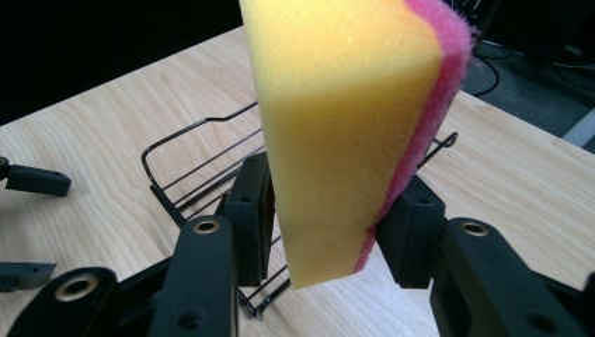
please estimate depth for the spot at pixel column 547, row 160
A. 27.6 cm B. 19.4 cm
A. 27.6 cm
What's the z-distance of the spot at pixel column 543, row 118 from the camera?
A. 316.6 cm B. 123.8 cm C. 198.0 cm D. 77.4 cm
B. 123.8 cm
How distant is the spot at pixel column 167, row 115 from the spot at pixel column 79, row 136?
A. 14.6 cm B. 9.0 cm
B. 9.0 cm
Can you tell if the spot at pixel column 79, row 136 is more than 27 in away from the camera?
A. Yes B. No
B. No
